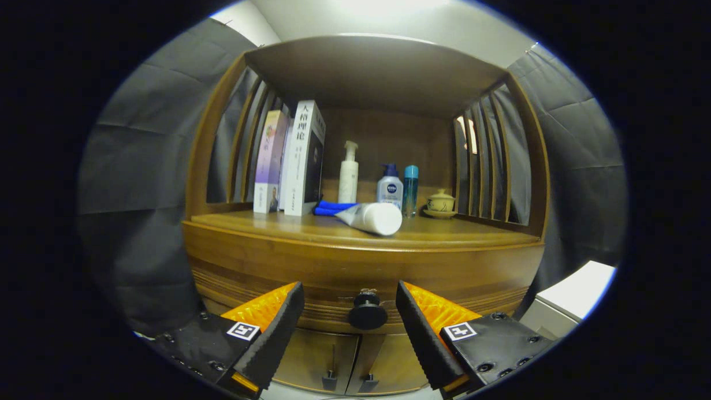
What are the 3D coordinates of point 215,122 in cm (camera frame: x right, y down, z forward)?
(-23.3, -15.5, 22.6)

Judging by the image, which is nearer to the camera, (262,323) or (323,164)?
(262,323)

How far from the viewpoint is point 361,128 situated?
546 millimetres

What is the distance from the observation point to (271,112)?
0.33 meters

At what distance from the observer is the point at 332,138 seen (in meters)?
0.54

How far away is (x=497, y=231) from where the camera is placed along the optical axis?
25.8 centimetres

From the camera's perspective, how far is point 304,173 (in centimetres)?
34.7

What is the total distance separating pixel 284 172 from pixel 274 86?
292mm

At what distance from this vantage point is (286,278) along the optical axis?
177 millimetres

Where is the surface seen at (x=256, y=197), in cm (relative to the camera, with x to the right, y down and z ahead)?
(-19.3, -0.9, 33.4)

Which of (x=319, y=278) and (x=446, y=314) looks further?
(x=319, y=278)

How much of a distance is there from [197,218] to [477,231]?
430 millimetres

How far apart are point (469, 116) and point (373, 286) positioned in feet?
1.83

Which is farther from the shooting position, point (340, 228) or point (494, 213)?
point (494, 213)

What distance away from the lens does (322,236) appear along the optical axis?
193 millimetres

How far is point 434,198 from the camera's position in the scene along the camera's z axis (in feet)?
1.48

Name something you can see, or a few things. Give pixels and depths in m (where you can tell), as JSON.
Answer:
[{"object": "slim teal bottle", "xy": [410, 189], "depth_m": 0.445}, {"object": "drawer", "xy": [327, 278], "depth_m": 0.176}, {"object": "white tube", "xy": [373, 217], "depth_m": 0.206}, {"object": "countertop", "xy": [442, 232]}, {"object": "white pump bottle", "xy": [348, 175], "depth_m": 0.438}, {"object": "wooden cabinet", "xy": [222, 255], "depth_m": 0.180}]

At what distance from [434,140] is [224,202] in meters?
0.60
